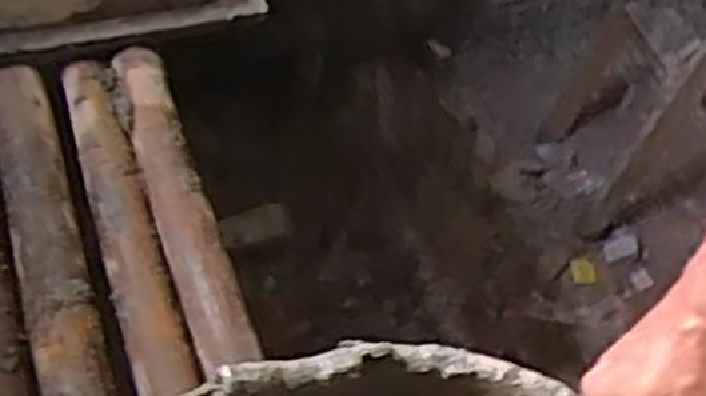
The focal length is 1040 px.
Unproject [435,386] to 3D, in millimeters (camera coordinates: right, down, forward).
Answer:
(46, 104, 577)

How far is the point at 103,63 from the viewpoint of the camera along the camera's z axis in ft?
3.400

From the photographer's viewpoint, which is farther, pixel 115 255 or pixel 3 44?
pixel 3 44

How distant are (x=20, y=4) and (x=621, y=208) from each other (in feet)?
6.899

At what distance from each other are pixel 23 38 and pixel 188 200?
0.245 meters

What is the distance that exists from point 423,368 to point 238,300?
0.342m

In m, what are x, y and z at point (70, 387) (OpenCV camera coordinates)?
(-0.227, 0.152, 0.825)

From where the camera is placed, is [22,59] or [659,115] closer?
[22,59]

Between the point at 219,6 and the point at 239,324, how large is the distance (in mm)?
345

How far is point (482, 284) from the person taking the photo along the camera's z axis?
8.727 ft

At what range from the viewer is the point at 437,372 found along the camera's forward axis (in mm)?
572

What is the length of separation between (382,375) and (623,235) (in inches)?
93.05

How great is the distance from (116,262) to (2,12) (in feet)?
0.928

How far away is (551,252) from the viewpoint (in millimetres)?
2751

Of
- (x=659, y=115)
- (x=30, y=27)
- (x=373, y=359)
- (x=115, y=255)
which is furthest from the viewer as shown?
(x=659, y=115)

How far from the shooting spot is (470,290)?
8.721 feet

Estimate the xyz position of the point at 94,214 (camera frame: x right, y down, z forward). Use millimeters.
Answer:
(-239, 15, 953)

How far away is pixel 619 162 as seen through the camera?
9.391ft

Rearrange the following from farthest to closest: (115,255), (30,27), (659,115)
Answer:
(659,115), (30,27), (115,255)

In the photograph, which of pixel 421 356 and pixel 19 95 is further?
pixel 19 95

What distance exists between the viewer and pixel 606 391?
470mm

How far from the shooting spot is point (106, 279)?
901 millimetres

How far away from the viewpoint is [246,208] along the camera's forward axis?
8.959ft
